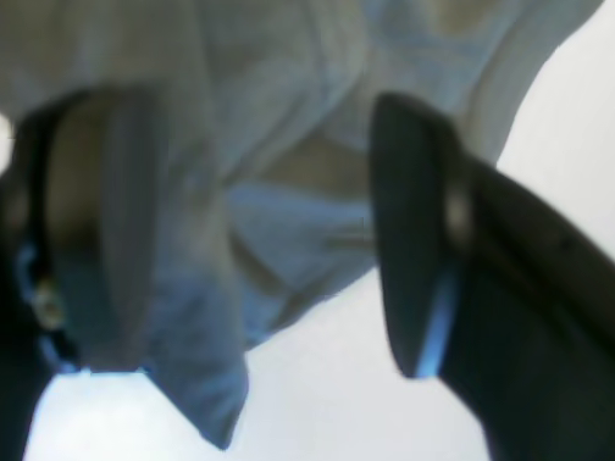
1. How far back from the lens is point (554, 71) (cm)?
28.1
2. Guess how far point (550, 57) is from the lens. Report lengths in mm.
273
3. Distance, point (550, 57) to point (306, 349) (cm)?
15.7
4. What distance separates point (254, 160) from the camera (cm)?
19.0
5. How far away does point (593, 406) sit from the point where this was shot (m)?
0.069
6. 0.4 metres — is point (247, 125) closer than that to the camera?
Yep
